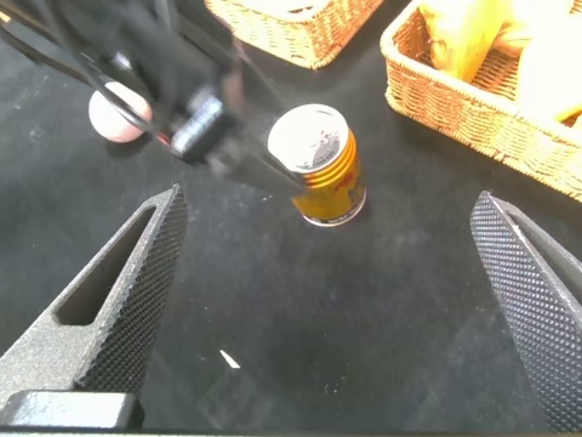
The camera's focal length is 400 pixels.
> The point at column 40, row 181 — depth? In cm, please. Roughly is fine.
That's 49 cm.
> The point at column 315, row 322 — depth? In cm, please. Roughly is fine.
That's 32 cm.
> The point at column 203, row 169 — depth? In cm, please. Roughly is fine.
That's 42 cm.
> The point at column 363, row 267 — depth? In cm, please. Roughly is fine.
That's 33 cm.
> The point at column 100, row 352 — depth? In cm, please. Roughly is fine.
That's 7 cm.
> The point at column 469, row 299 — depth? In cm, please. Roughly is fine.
That's 29 cm.
